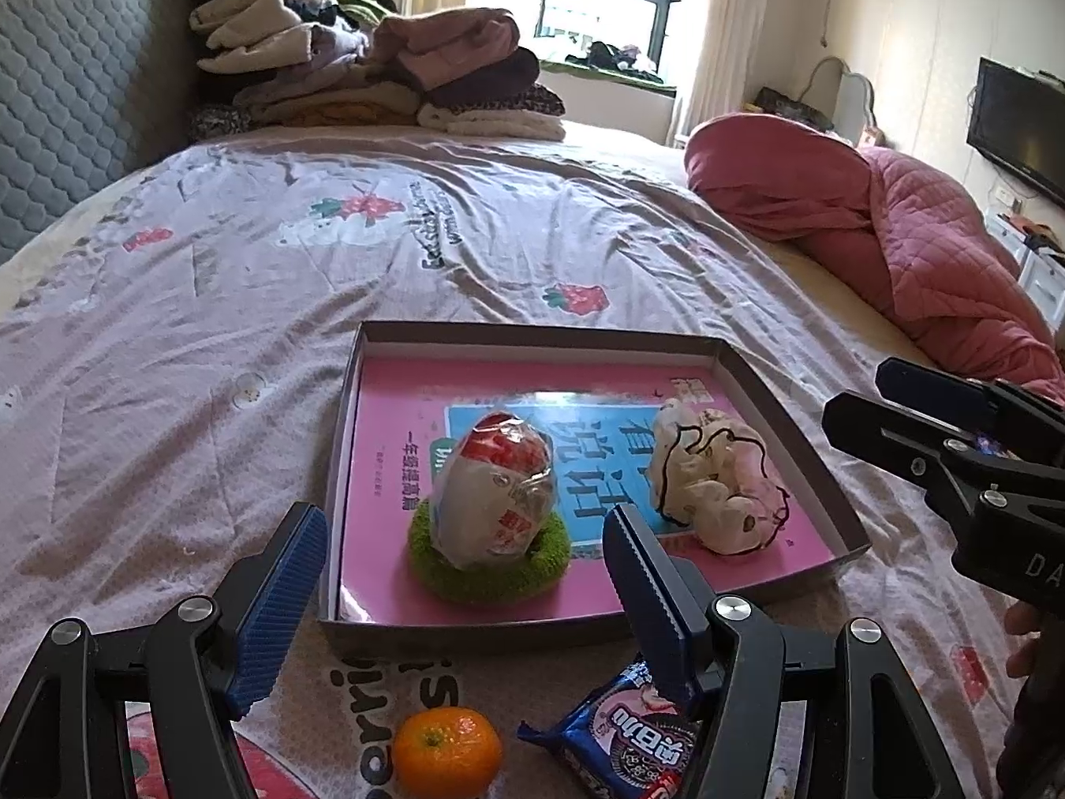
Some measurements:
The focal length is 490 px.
- If a sheet were pulled sideways across the picture so it covered the blue snack packet at (x=628, y=744) before the orange at (x=448, y=755), which side would it come from, left or right?
- right
- Viewing this photo the right way up, on which side of the blue snack packet at (x=628, y=744) does the orange at (x=448, y=755) appear: right or left?
- left
- In a depth image where larger numbers mean farther from the camera, which would have the smaller value, the orange at (x=448, y=755) or the plastic-wrapped bun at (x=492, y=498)?
- the orange
- If the orange at (x=448, y=755) were perfectly sharp in this shot, would any blur on the plastic-wrapped bun come from it being behind the focus or in front of the focus?
- behind the focus
- Zoomed in at the bottom of this image and scrolling up, which of the orange at (x=448, y=755) or the plastic-wrapped bun comes into view first?
- the orange
